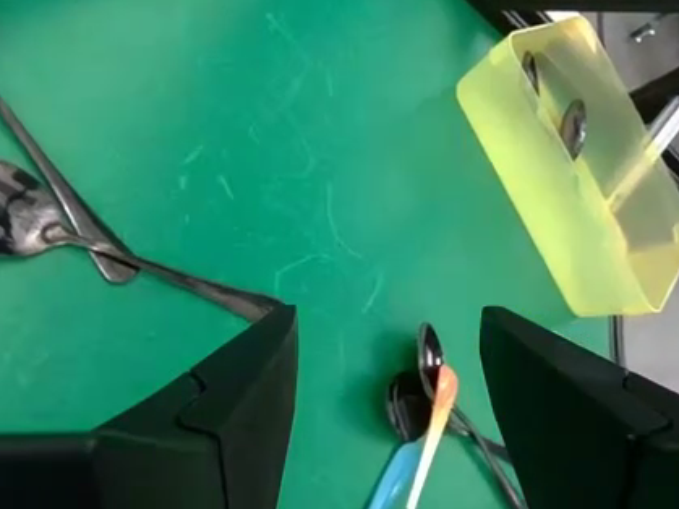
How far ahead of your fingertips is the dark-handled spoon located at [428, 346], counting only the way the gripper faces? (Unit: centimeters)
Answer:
approx. 18.3 centimeters
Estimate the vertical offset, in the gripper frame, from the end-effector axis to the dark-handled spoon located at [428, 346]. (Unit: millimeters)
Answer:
116 millimeters down
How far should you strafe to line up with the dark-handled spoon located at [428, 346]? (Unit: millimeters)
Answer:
42 millimeters to the right
